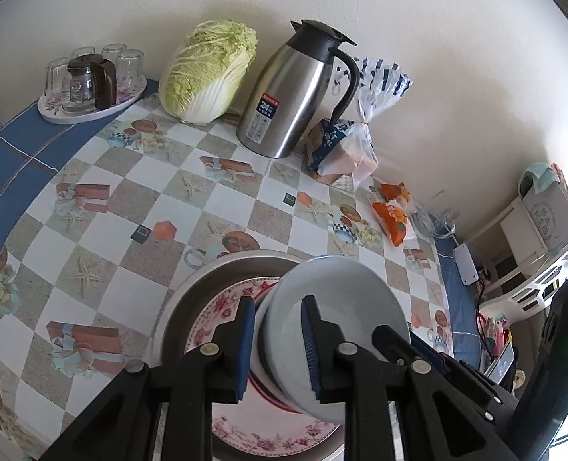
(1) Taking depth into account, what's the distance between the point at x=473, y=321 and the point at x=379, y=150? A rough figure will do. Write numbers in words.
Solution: fifty-three centimetres
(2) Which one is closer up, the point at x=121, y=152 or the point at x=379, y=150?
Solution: the point at x=121, y=152
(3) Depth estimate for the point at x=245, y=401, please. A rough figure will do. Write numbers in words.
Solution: nineteen centimetres
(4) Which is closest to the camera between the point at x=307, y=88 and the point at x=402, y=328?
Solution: the point at x=402, y=328
